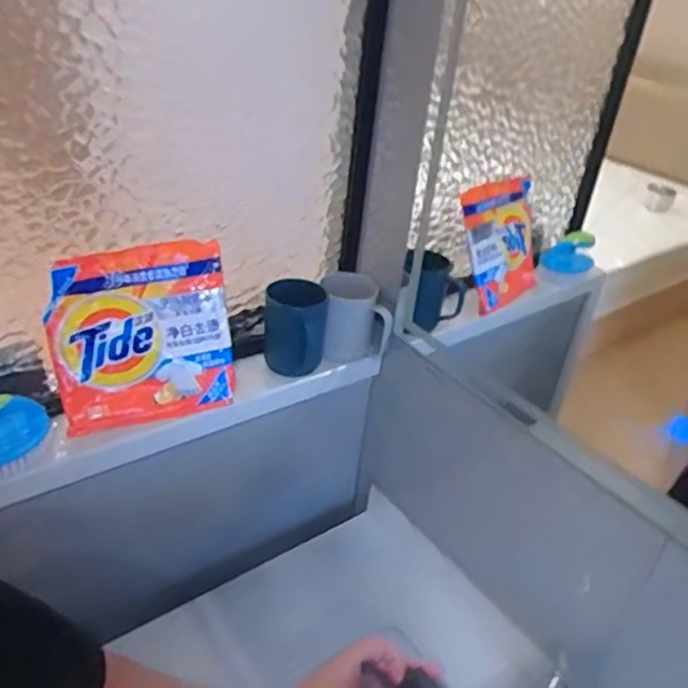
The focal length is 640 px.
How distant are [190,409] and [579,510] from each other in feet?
2.005

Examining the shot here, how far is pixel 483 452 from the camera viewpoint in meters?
1.040

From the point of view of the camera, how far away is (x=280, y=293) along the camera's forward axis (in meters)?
0.829

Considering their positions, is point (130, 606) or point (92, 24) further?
point (130, 606)

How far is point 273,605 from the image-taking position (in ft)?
3.066

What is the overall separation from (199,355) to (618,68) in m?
0.860

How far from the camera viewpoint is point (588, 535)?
963mm

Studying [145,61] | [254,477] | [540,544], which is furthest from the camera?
[540,544]

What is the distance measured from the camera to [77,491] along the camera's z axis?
2.320ft

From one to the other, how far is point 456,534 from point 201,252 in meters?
0.642

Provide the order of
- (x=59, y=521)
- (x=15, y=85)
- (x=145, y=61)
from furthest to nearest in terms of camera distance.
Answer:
(x=59, y=521), (x=145, y=61), (x=15, y=85)

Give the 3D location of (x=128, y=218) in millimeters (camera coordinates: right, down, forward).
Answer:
(-229, -134, 683)

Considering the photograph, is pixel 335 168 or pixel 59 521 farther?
pixel 335 168

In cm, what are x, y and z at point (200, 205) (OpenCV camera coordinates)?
(-16.5, -15.9, 73.4)

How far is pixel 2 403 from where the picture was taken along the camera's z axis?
2.081 feet

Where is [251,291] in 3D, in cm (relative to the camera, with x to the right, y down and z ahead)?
(-12.1, -6.9, 84.1)

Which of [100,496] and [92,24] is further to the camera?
[100,496]

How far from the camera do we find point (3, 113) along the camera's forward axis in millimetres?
561

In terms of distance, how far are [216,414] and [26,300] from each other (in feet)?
0.818

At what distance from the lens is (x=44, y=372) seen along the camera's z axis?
2.321 feet

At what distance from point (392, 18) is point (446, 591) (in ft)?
2.738

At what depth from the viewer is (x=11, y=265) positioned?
629 mm

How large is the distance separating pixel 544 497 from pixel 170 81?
2.616ft
